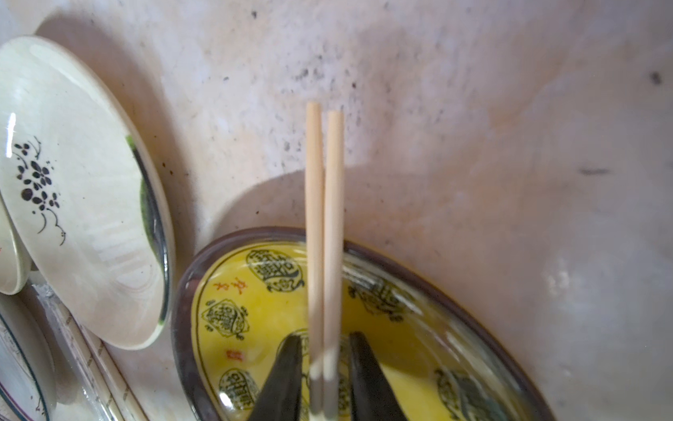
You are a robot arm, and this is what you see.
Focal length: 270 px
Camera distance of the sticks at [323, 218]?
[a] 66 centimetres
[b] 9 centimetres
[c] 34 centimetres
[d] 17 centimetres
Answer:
[b] 9 centimetres
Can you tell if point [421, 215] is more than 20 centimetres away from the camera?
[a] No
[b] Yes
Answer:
[a] No
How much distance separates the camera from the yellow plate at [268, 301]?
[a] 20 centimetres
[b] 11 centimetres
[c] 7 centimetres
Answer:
[b] 11 centimetres
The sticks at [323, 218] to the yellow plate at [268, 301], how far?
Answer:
5 centimetres.
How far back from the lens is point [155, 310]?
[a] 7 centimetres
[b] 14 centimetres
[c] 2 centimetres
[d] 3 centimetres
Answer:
[b] 14 centimetres
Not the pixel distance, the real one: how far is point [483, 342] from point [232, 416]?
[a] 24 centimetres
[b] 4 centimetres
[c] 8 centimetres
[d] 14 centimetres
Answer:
[d] 14 centimetres
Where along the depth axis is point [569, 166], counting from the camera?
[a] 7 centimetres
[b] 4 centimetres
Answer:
[a] 7 centimetres
